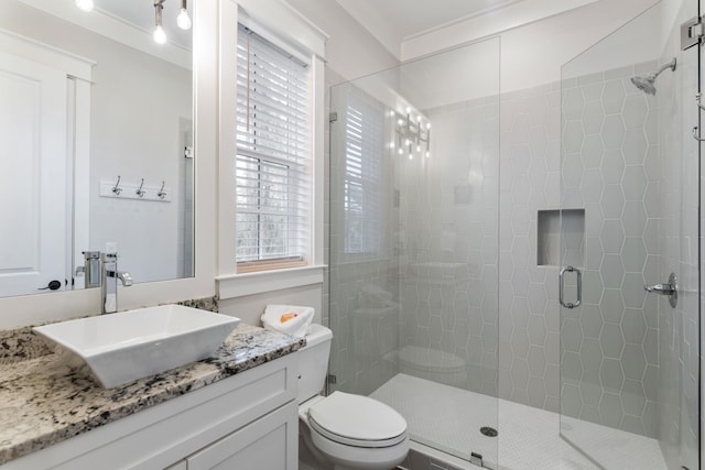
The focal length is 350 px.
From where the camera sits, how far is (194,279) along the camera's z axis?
58.1 inches

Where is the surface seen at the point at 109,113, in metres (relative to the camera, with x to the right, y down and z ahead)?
(-0.87, -0.44, 1.25)

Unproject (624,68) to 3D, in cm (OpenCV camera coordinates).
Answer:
(150, -92, 191)

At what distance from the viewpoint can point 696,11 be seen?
136 cm

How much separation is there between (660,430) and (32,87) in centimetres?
301

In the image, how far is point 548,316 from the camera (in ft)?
7.68

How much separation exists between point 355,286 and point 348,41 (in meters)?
1.68

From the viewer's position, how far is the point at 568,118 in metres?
2.15

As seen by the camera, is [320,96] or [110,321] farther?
[320,96]

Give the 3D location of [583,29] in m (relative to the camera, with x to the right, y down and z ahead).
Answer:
(1.53, -1.36, 2.29)

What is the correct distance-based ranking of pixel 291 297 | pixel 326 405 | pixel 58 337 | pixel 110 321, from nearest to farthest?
pixel 58 337 < pixel 110 321 < pixel 326 405 < pixel 291 297

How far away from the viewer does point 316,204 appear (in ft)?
6.93

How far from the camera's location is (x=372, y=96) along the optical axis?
2.32m

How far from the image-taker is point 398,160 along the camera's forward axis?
2285 mm

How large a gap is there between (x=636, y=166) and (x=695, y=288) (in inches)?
30.0

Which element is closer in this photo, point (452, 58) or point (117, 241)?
point (117, 241)

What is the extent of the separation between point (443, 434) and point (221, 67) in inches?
85.3

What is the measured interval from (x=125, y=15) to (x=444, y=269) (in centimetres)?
194

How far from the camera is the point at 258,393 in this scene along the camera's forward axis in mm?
1046

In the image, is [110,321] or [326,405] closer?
[110,321]

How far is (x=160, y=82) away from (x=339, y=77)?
4.00ft

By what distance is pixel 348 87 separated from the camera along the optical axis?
2.28 metres

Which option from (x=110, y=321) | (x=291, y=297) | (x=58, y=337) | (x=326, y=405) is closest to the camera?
(x=58, y=337)
